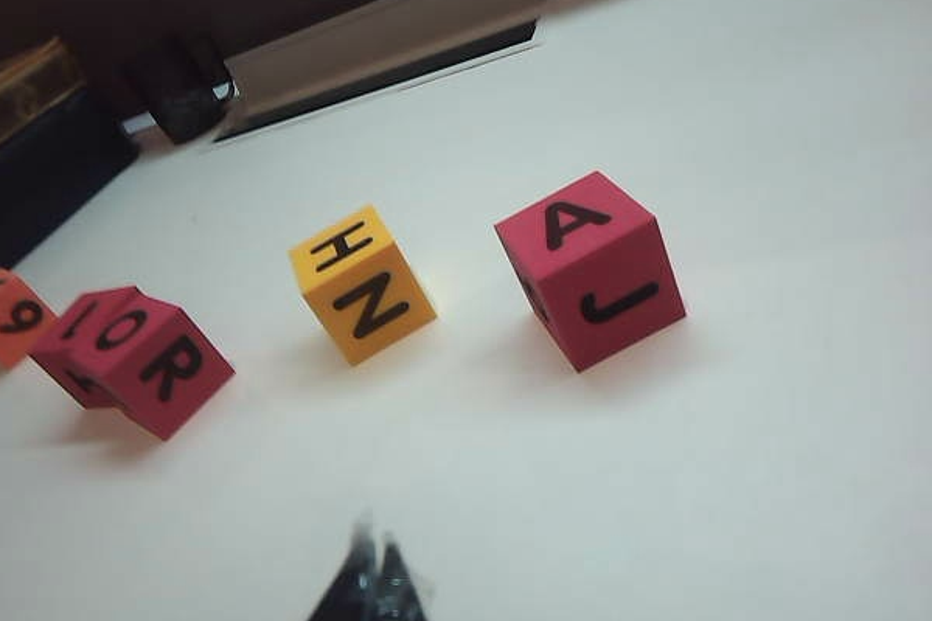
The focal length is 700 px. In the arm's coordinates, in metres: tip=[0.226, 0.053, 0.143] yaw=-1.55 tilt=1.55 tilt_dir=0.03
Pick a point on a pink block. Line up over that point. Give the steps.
Pink block: at (591, 269)
Going straight down, the gripper lands: below the picture
Error right in the picture ≈ 0.033 m
Error up in the picture ≈ 0.164 m
Picture right, in the arm's axes = (cos(yaw), sin(yaw)) = (cos(-1.55), sin(-1.55)) = (0.021, -1.000)
Picture up, in the arm's axes = (-sin(yaw), cos(yaw)) = (1.000, 0.021)
Move = error right × picture right + error up × picture up = 0.033 × (0.021, -1.000) + 0.164 × (1.000, 0.021) = (0.165, -0.030) m
Goal = tip + move = (0.226, 0.053) + (0.165, -0.030) = (0.391, 0.023) m
Distance to move = √(0.165² + (-0.030)²) = 0.168 m
Lined up already (within 0.02 m)? 0.168 ≥ 0.02, so no
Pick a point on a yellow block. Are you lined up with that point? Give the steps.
Yellow block: at (361, 286)
Going straight down, the gripper lands: below the picture
Error right in the picture ≈ -0.070 m
Error up in the picture ≈ 0.219 m
Picture right, in the arm's axes = (cos(yaw), sin(yaw)) = (cos(-1.55), sin(-1.55)) = (0.021, -1.000)
Picture up, in the arm's axes = (-sin(yaw), cos(yaw)) = (1.000, 0.021)
Move = error right × picture right + error up × picture up = -0.070 × (0.021, -1.000) + 0.219 × (1.000, 0.021) = (0.218, 0.075) m
Goal = tip + move = (0.226, 0.053) + (0.218, 0.075) = (0.444, 0.128) m
Distance to move = √(0.218² + 0.075²) = 0.231 m
Lined up (within 0.02 m)? 0.231 ≥ 0.02, so no
